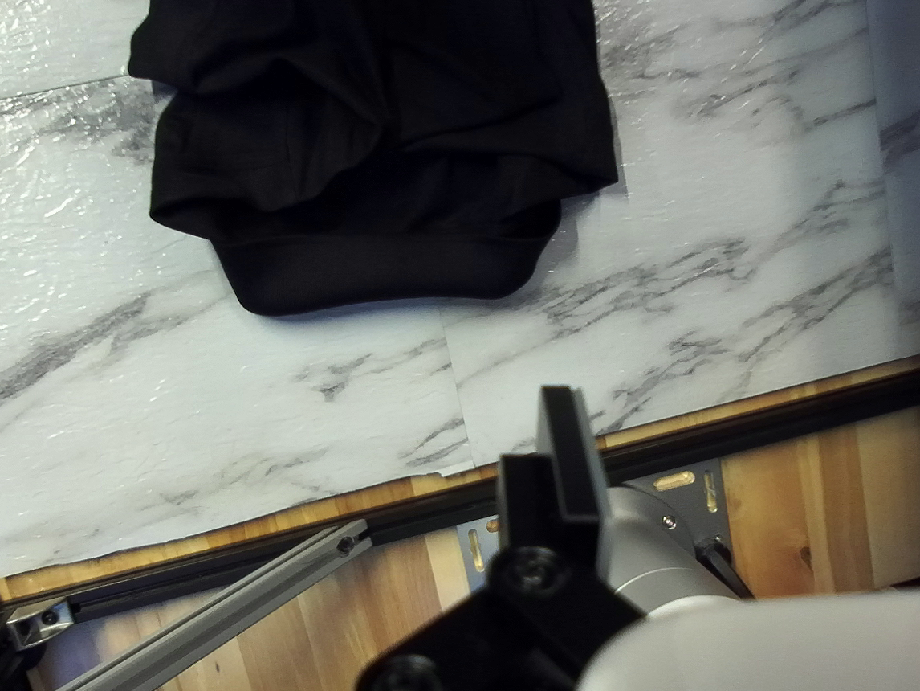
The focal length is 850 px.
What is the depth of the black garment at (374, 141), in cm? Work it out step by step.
True size ≈ 26.1 cm
Edges: (156, 141), (612, 141)
Size in pixels = 612 - 156 = 456 px
Depth = focal length · true size / size in pixels = 850 · 26.1 / 456 = 48.7 cm
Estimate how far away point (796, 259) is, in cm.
56.2
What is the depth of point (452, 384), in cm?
54.2
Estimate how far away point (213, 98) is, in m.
0.471
